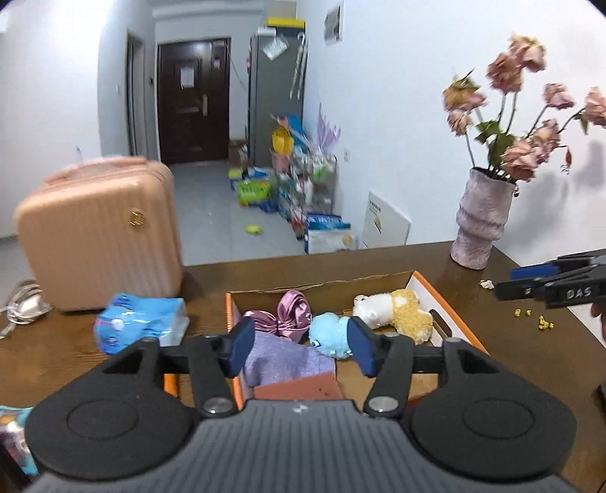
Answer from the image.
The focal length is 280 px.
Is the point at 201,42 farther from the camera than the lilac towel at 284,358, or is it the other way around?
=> the point at 201,42
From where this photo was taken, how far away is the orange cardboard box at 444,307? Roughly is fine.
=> about 16 inches
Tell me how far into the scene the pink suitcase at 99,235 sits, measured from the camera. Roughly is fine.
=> about 14 inches
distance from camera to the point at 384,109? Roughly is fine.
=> about 52 inches
